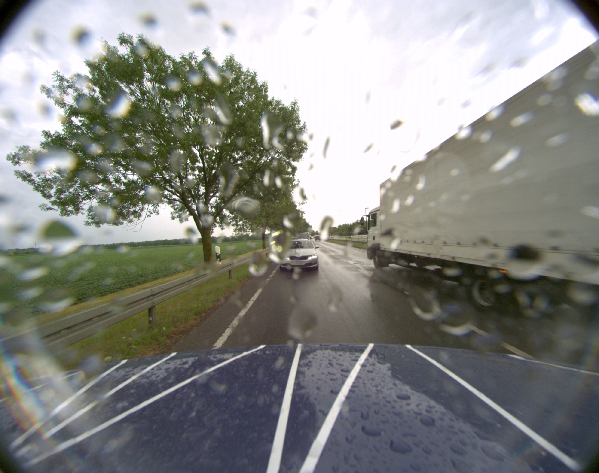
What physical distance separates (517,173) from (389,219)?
4.80 metres

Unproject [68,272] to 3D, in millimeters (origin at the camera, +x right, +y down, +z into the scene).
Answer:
(-25613, 3704, 23219)

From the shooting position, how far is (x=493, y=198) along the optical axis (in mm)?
3296

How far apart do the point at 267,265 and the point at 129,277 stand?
12297 mm

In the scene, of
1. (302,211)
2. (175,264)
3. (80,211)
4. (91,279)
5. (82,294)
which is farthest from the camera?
(302,211)

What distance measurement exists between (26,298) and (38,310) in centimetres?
371

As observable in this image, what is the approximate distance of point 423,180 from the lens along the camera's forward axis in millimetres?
5146

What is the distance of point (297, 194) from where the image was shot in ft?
124

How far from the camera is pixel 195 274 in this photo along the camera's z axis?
1681cm

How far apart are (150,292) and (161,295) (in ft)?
31.6

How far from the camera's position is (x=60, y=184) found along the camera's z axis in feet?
29.4

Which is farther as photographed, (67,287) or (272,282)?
(67,287)

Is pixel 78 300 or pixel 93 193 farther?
pixel 78 300

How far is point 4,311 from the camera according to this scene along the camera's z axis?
31.4 feet

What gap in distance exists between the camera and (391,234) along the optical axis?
744cm

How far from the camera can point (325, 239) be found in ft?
227

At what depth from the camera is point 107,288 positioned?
44.0 feet

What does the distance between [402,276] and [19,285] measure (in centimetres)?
2655

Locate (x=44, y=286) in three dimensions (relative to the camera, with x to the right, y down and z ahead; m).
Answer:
(-18.51, 3.48, 15.23)

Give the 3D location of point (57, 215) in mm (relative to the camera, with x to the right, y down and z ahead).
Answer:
(-9970, -948, 8633)

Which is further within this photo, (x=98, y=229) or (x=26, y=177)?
(x=98, y=229)

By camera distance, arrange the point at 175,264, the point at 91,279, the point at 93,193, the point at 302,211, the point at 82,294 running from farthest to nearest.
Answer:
the point at 302,211 > the point at 175,264 > the point at 91,279 > the point at 82,294 > the point at 93,193

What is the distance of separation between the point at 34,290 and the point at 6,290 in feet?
6.51
